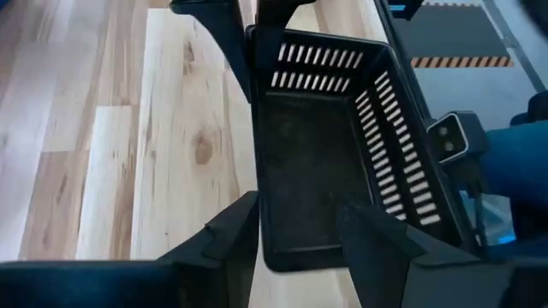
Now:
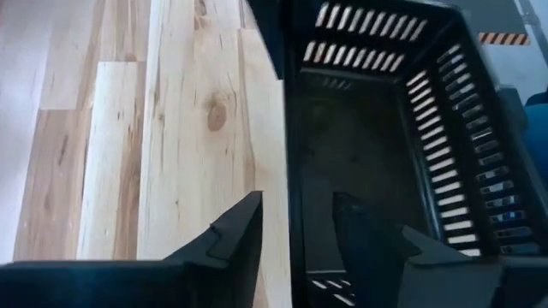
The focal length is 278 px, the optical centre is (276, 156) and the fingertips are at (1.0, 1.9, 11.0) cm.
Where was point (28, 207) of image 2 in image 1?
[27, 243]
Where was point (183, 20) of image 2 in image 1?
[173, 66]
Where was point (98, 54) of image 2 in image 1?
[97, 99]
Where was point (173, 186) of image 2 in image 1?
[163, 217]
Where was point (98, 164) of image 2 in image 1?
[93, 201]
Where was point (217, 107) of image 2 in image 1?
[204, 143]
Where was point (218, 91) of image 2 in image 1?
[205, 129]
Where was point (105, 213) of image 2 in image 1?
[99, 246]
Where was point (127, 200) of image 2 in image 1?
[119, 233]
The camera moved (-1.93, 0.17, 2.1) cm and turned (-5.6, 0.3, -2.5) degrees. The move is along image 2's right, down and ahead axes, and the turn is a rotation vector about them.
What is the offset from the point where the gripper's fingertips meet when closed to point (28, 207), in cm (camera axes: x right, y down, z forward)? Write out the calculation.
In image 1: (27, 243)
Lens distortion: small
Without the rotation = (27, 243) rotated by (5.6, -0.3, 2.5) degrees = (27, 204)
Shift in y = 204 - 207 = -3 px, too small to triangulate
Depth by eye: about 22.1 cm
Right of the camera: about -20.0 cm
Down from the camera: about 4.1 cm
Offset = (right, down, depth) - fingertips = (-20.0, 4.1, 22.1) - (1.0, 1.9, 11.0) = (-21.0, 2.2, 11.1) cm
Between the fingers? no
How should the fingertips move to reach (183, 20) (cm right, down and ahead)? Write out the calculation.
In image 1: (173, 66)
Lens distortion: small
Without the rotation = (173, 66) rotated by (5.6, -0.3, 2.5) degrees = (172, 30)
Shift in x = 172 - 183 = -11 px
Pixels from centre = 172 - 276 = -104 px
Depth = (focal length * move right - pixels from centre * move ahead) / shift = (278 * (-1.93) - (-104) * 2.1) / (-11) = (-536.54 - (-218.4)) / (-11) = -318.14 / (-11) = 28.9 cm
Right of the camera: about -9.8 cm
Down from the camera: about -14.4 cm
Offset = (right, down, depth) - fingertips = (-9.8, -14.4, 28.9) - (1.0, 1.9, 11.0) = (-10.8, -16.3, 17.9) cm
Between the fingers? no
